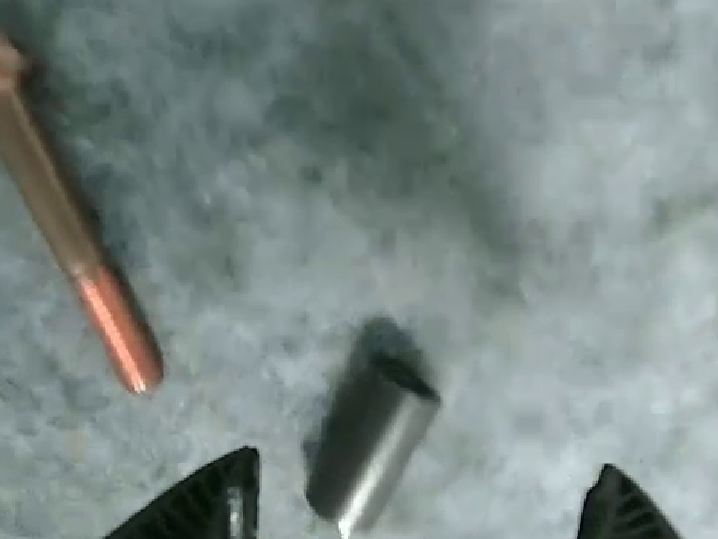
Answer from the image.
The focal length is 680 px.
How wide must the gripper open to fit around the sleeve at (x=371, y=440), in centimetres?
2.0 centimetres.
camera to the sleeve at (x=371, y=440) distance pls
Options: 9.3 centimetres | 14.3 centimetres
14.3 centimetres
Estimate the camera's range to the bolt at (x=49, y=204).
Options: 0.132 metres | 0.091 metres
0.132 metres
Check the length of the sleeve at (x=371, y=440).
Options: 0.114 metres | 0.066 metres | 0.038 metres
0.038 metres
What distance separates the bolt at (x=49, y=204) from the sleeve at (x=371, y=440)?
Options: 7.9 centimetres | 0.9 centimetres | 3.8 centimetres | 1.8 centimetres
7.9 centimetres
